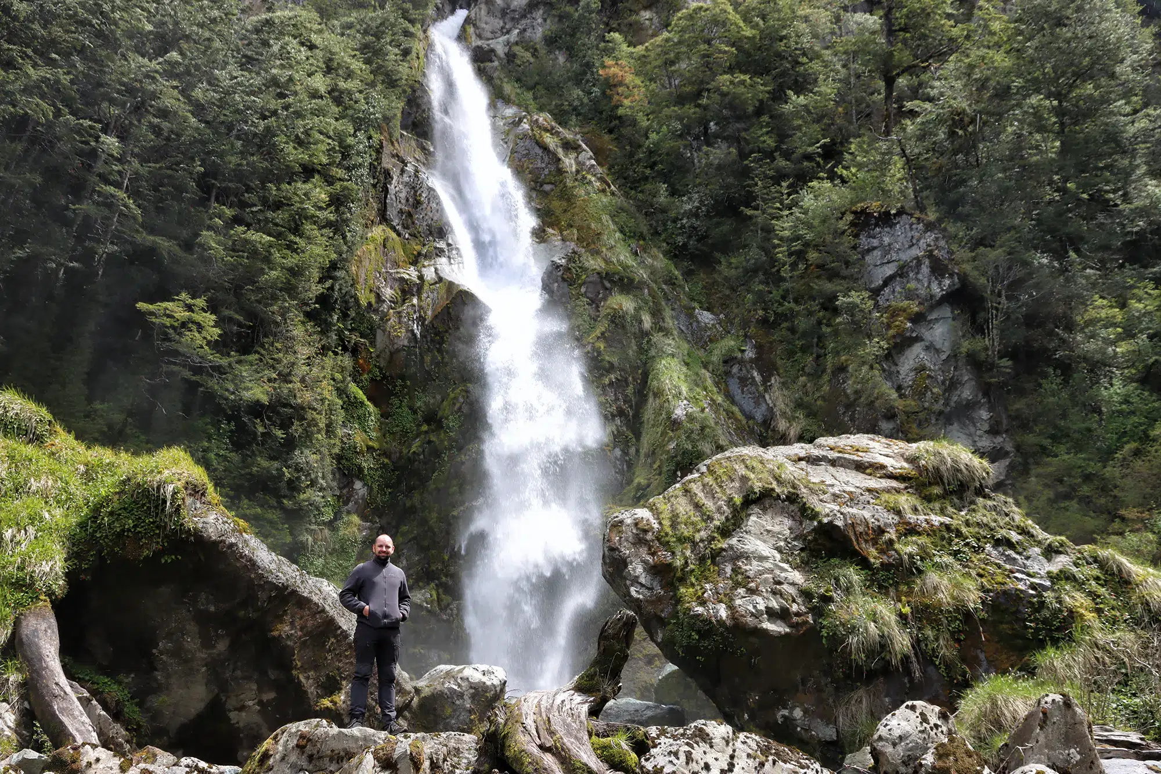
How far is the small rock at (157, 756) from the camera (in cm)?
424.2
